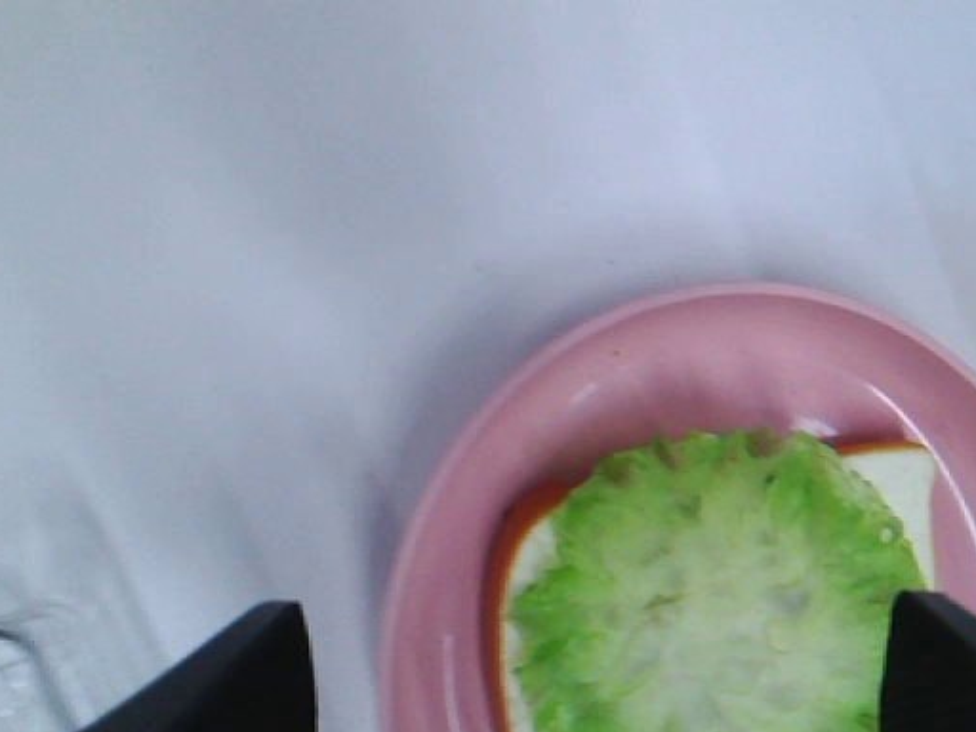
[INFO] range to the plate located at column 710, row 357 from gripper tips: 6.3 inches.
